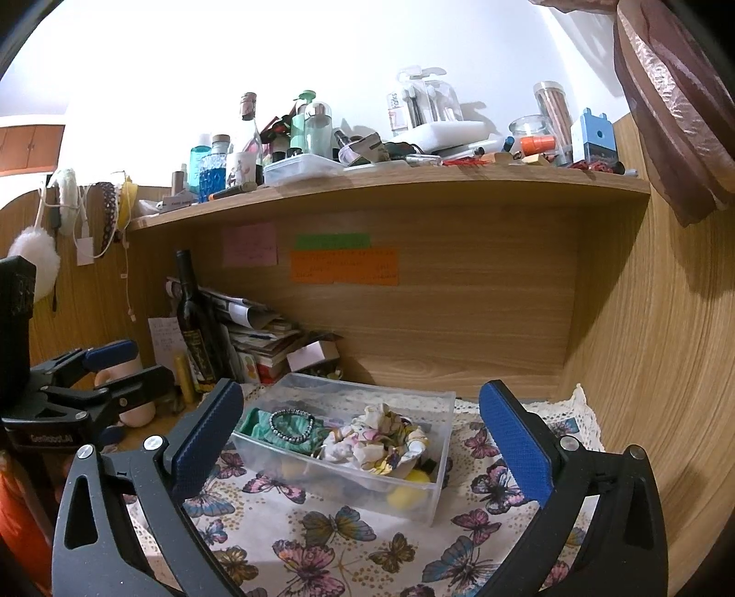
What's the range from the camera to the white floral scrunchie at pixel column 372, row 441?
a) 17.1 centimeters
b) 35.3 centimeters
c) 24.6 centimeters
d) 11.9 centimeters
c
What's the range from the camera to the dark wine bottle at pixel column 195, row 321?
a) 75.1 centimeters
b) 40.5 centimeters
c) 139.2 centimeters
d) 21.9 centimeters
b
What's the range from the camera to the butterfly-print cloth at pixel column 330, row 542?
a) 10.7 centimeters
b) 2.9 centimeters
c) 20.8 centimeters
d) 5.5 centimeters
c
What's the range from the camera to the wooden shelf at pixel column 390, row 183?
a) 23.9 centimeters
b) 7.4 centimeters
c) 10.9 centimeters
d) 16.1 centimeters
a
What's the range from the camera to the beaded black-and-white scrunchie at pixel column 291, row 424?
a) 21.8 centimeters
b) 68.8 centimeters
c) 46.9 centimeters
d) 32.0 centimeters
d
What's the range from the camera to the point at column 140, row 269?
a) 11.0 centimeters
b) 21.7 centimeters
c) 83.6 centimeters
d) 42.6 centimeters
d
